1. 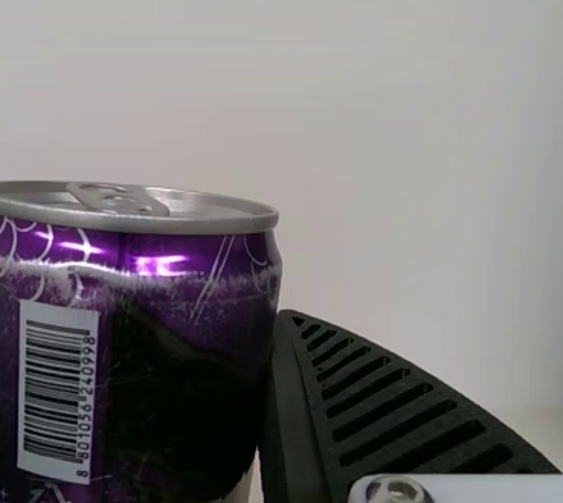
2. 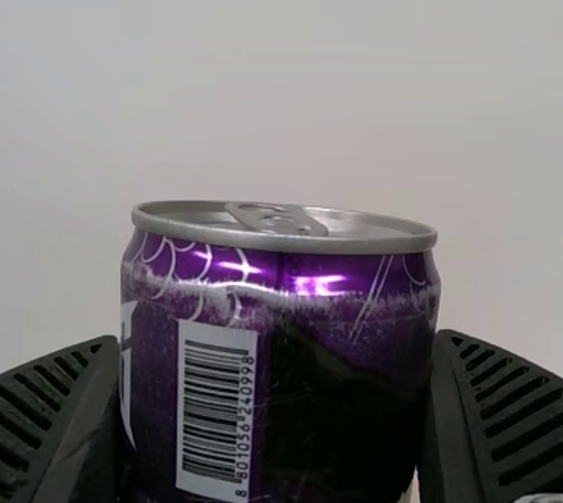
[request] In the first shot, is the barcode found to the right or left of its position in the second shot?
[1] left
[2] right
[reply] 1
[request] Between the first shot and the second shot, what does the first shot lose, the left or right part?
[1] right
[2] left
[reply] 2
